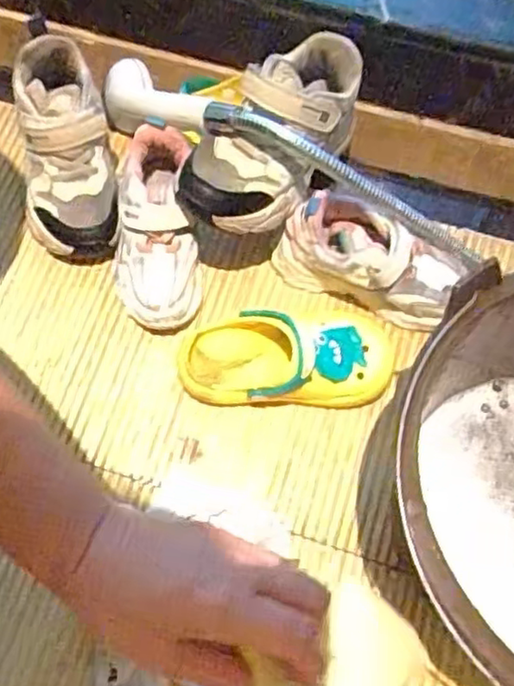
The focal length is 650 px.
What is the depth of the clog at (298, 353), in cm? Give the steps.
Edges: (179, 356), (394, 361)
True size parallel to the image plane ≈ 17.7 cm
Size in pixels = √((394 - 179)² + (361 - 356)²) = 215 px
Depth = focal length · true size / size in pixels = 650 · 17.7 / 215 = 53.5 cm
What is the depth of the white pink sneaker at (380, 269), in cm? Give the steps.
Edges: (284, 225), (447, 306)
True size parallel to the image plane ≈ 15.3 cm
Size in pixels = √((447 - 284)² + (306 - 225)²) = 182 px
Depth = focal length · true size / size in pixels = 650 · 15.3 / 182 = 54.6 cm
